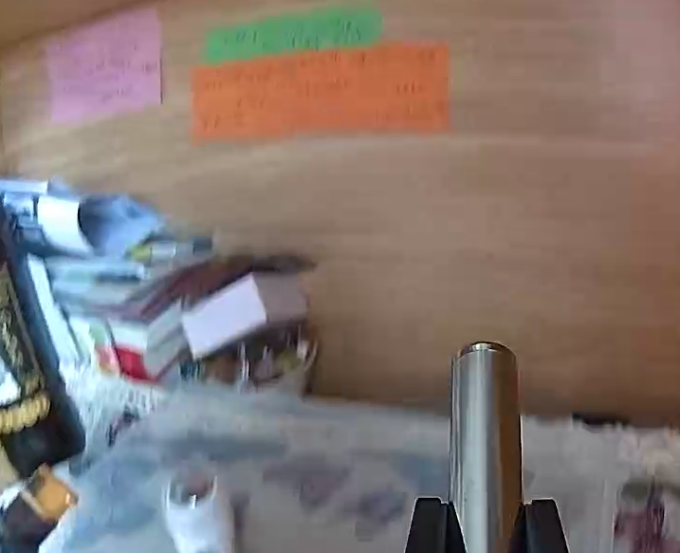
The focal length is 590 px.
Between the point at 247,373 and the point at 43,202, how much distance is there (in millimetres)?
197

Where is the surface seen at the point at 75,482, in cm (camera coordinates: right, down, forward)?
(-19.4, 13.2, 36.6)

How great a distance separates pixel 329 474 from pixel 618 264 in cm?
24.1

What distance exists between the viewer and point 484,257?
40.6 cm

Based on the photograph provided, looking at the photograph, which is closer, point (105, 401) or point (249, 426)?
point (249, 426)

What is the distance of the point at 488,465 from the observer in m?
0.107

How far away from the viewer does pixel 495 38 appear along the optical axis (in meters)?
0.352

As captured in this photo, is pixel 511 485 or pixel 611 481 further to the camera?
pixel 611 481

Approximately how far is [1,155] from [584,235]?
0.582m

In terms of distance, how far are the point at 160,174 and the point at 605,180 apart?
355mm

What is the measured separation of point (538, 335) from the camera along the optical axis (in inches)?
16.06

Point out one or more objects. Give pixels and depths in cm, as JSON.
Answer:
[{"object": "silver metal tube", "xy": [484, 507], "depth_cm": 10.0}]

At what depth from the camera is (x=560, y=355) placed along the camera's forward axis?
1.331 feet

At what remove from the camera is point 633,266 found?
365 mm

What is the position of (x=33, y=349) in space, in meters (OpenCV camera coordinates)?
(-0.229, 0.042, 0.389)

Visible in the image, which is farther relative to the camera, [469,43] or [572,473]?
[469,43]

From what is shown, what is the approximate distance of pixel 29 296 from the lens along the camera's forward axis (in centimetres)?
39.0

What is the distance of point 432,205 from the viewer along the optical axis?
40.9 cm
